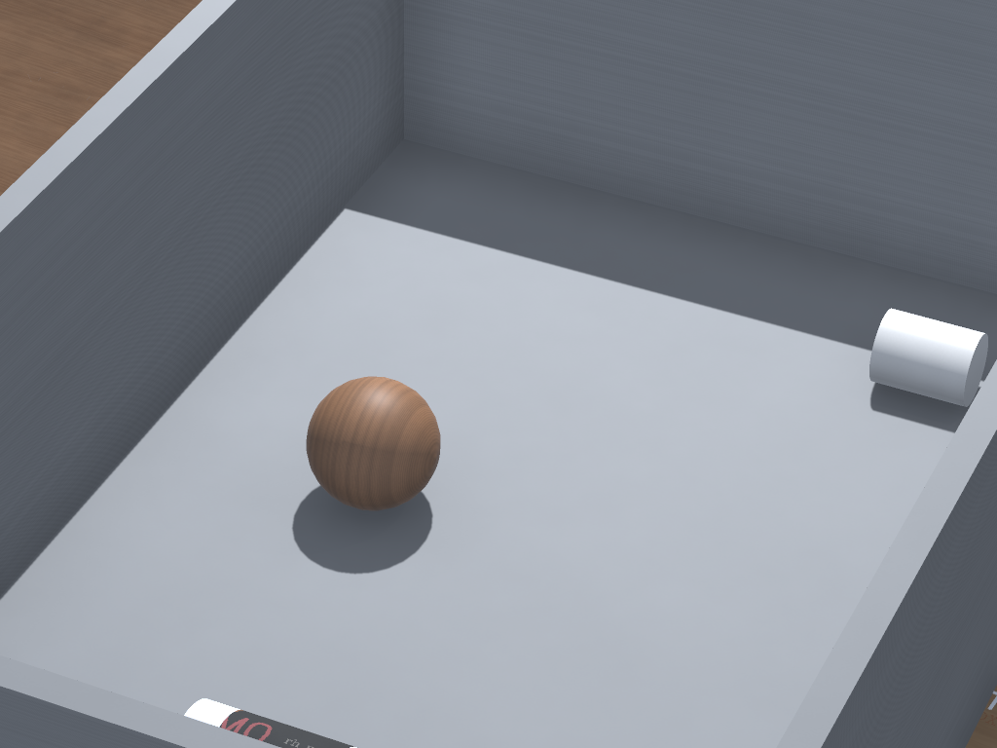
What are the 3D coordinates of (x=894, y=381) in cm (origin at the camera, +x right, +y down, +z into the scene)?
(17.5, 0.3, 152.1)

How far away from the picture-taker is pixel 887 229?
1.601 meters

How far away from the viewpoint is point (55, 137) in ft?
10.719

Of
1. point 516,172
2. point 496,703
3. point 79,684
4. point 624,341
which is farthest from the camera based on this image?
point 516,172

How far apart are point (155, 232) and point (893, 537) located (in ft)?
1.108

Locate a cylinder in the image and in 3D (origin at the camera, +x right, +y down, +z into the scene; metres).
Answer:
(928,357), at (0.189, -0.007, 1.509)

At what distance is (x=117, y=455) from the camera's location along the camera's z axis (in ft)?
4.854

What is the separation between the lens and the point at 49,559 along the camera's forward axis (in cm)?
143.0

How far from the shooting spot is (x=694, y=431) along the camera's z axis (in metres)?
1.507

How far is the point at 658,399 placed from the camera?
1.525 meters

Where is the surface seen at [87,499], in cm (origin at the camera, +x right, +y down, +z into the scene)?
(-17.5, 5.3, 146.2)

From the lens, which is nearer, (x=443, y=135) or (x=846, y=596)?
(x=846, y=596)

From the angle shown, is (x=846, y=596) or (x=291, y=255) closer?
(x=846, y=596)

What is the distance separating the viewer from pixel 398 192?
1655 mm

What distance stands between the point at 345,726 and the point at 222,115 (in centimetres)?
29.2

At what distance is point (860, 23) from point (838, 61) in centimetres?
2.4

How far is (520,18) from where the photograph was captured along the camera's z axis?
5.324ft

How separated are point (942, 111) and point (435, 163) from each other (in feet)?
0.862
